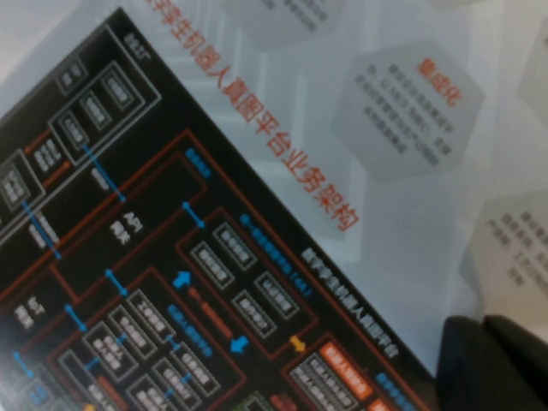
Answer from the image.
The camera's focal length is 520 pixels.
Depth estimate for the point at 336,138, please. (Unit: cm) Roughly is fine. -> Roughly 13 centimeters
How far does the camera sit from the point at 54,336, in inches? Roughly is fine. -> Roughly 5 inches
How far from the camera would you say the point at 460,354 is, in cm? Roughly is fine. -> Roughly 10 centimeters
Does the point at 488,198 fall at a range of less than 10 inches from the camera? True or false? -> True
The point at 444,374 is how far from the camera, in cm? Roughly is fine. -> Roughly 12 centimeters
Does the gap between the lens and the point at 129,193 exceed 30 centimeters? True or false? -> False
